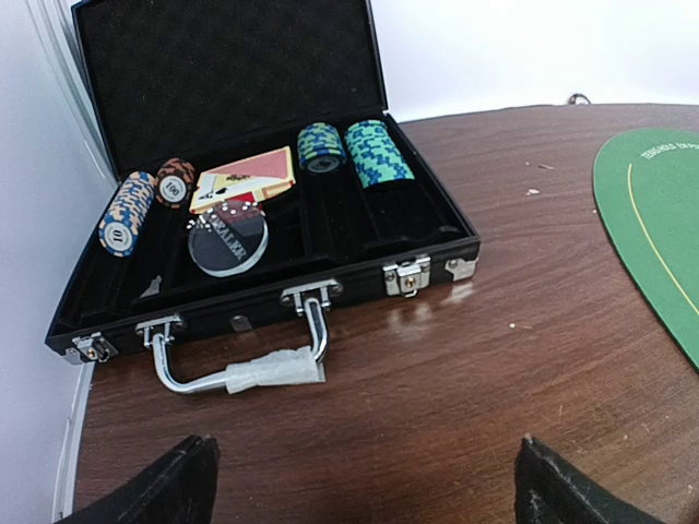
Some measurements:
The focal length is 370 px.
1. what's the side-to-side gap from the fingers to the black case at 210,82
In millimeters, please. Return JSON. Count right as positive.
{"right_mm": -149}
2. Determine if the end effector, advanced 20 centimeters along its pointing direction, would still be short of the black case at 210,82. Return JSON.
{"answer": true}
